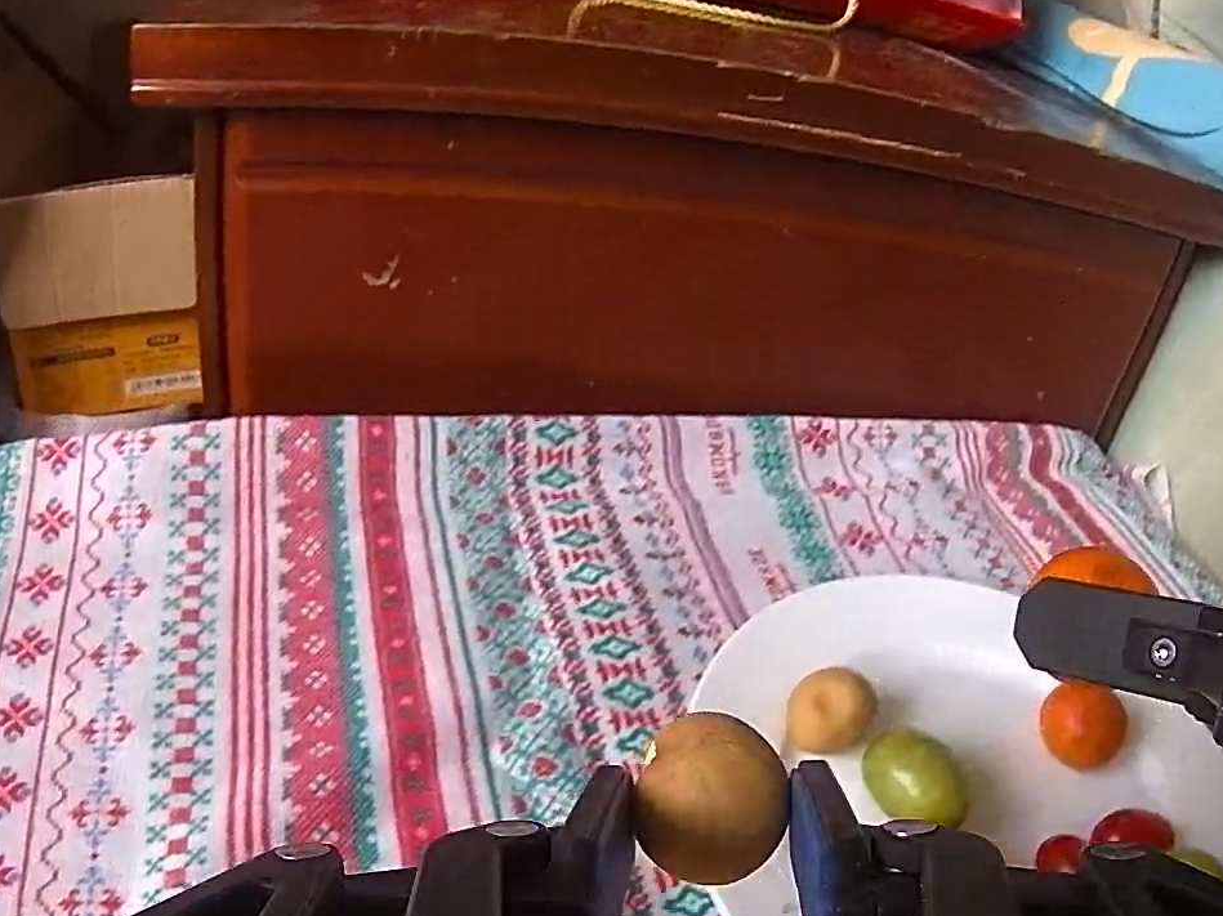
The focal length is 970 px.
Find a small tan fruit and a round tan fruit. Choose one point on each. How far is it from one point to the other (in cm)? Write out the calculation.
Small tan fruit: pixel (829, 707), depth ≈ 28.1 cm
Round tan fruit: pixel (713, 798), depth ≈ 14.3 cm
Offset across the image ≈ 3.4 cm
Depth offset = 28.1 - 14.3 = 13.8 cm
Distance = √(offset across the image² + depth offset²) = √(3.4² + 13.8²) = 14.2 cm
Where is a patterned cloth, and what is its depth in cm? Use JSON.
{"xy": [268, 634], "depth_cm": 28.2}
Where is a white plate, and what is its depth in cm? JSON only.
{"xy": [925, 640], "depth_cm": 34.2}
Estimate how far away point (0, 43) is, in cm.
46.4
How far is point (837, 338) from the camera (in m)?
0.410
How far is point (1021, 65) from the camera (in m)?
0.572
